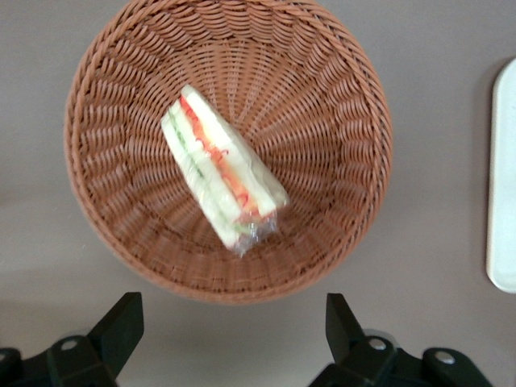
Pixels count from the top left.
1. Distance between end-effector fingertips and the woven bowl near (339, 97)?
21.0 cm.
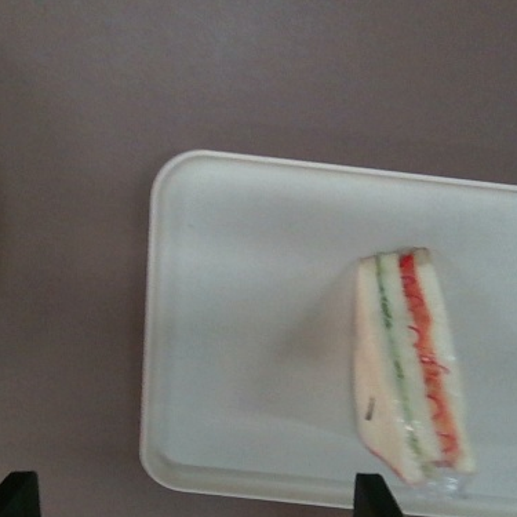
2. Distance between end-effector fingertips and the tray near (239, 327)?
22.9 cm.
